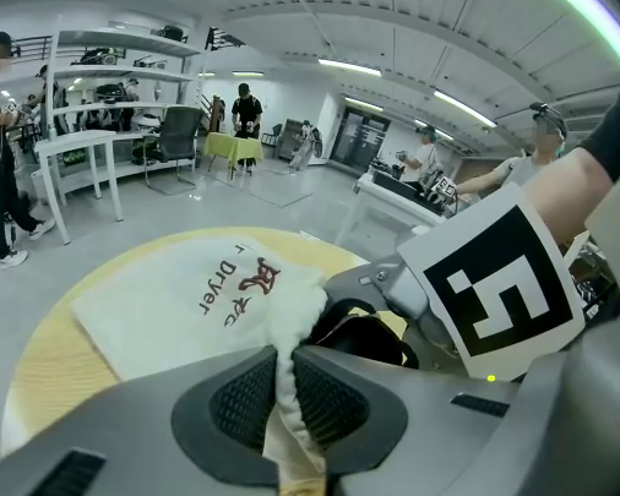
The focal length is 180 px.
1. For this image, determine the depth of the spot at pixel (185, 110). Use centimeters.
146.4 cm
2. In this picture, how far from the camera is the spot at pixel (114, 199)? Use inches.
41.0 in
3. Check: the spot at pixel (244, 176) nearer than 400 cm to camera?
yep
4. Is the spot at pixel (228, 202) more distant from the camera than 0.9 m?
yep
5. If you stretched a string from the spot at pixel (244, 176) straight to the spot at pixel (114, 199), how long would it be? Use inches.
91.2 in
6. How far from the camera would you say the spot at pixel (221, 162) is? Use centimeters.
350.9 cm
